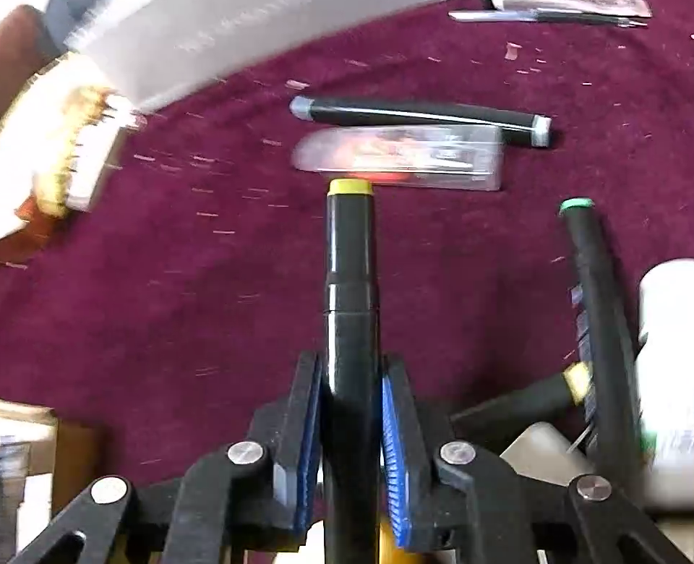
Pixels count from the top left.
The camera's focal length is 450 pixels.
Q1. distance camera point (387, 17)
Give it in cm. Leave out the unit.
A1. 27.8

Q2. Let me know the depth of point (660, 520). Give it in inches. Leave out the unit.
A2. 3.6

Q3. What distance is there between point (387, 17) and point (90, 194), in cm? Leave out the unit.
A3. 28.2

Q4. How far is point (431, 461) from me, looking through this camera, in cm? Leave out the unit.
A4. 7.6

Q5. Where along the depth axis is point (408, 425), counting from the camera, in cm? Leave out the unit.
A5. 8.6

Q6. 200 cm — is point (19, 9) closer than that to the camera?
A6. yes

